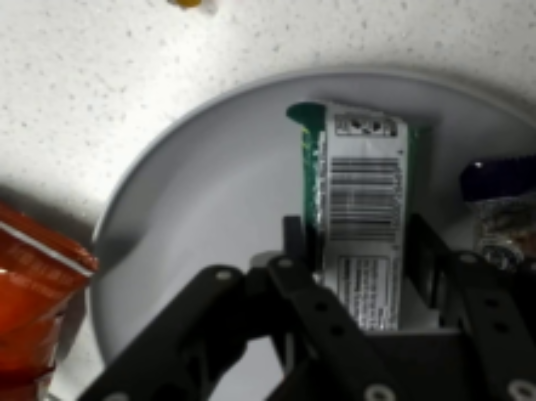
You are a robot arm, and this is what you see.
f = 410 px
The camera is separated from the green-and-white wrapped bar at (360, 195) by 0.160 metres.
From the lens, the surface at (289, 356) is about 0.110 metres away.
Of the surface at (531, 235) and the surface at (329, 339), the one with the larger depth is the surface at (531, 235).
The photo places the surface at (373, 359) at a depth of 0.078 metres.
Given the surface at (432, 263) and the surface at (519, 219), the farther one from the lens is the surface at (519, 219).
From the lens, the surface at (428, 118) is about 0.174 metres away.
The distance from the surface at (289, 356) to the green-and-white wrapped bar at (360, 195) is 0.073 metres.
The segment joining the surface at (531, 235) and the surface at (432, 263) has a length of 0.070 metres.
